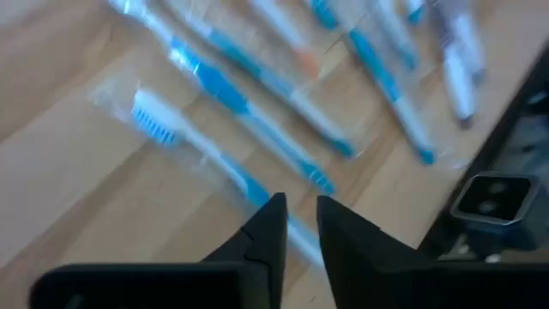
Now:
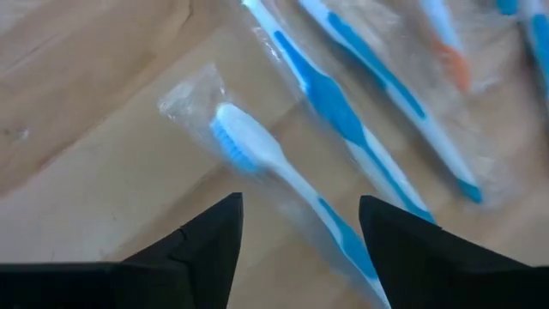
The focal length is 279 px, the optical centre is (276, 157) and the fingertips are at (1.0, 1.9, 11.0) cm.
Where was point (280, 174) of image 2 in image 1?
[191, 138]
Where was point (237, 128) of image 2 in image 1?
[152, 106]
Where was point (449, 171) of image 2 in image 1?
[323, 134]
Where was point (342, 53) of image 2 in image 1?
[226, 57]
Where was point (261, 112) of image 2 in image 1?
[171, 98]
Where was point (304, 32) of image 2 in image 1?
[196, 44]
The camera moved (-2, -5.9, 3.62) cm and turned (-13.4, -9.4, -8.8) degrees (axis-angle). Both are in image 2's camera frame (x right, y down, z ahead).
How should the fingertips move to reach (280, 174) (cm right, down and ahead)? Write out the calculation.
In image 1: (191, 138)
Lens distortion: small
With the camera's turn undone = (191, 138) rotated by (13.4, 9.4, 8.8) degrees = (245, 62)
Shift in y = 62 - 174 = -112 px
Pixels from centre = 62 - 157 = -95 px
Depth = (focal length × move down - pixels from centre × move ahead) / shift = (279 × (-5.9) - (-95) × 3.62) / (-112) = (-1646.1 - (-343.9)) / (-112) = -1302.2 / (-112) = 11.6 cm
Right of the camera = (x - centre x) × depth / focal length = (280 - 276) × 11.6 / 279 = 0.2 cm
Down from the camera = (y - centre y) × depth / focal length = (174 - 157) × 11.6 / 279 = 0.7 cm
From the fingertips = (right, down, depth) - fingertips = (0.2, 0.7, 11.6) - (1.0, 1.9, 11.0) = (-0.8, -1.2, 0.6) cm
Is that point where the fingertips would close? maybe
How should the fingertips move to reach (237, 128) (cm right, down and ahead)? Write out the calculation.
In image 1: (152, 106)
Lens distortion: small
With the camera's turn undone = (152, 106) rotated by (13.4, 9.4, 8.8) degrees = (210, 23)
Shift in y = 23 - 128 = -105 px
Pixels from centre = 23 - 157 = -134 px
Depth = (focal length × move down - pixels from centre × move ahead) / shift = (279 × (-5.9) - (-134) × 3.62) / (-105) = (-1646.1 - (-485.08)) / (-105) = -1161.02 / (-105) = 11.1 cm
Right of the camera = (x - centre x) × depth / focal length = (237 - 276) × 11.1 / 279 = -1.6 cm
Down from the camera = (y - centre y) × depth / focal length = (128 - 157) × 11.1 / 279 = -1.2 cm
From the fingertips = (right, down, depth) - fingertips = (-1.6, -1.2, 11.1) - (1.0, 1.9, 11.0) = (-2.6, -3.1, 0.1) cm
Is that point where the fingertips would close? no
